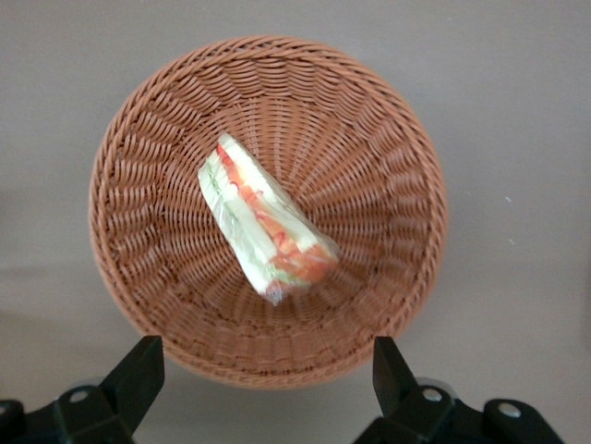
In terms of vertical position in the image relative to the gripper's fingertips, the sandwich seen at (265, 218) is further up.
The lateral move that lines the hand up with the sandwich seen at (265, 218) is 1 cm left.
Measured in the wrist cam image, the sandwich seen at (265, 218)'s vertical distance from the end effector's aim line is 4 cm up.
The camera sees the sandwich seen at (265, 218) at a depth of 24 cm.
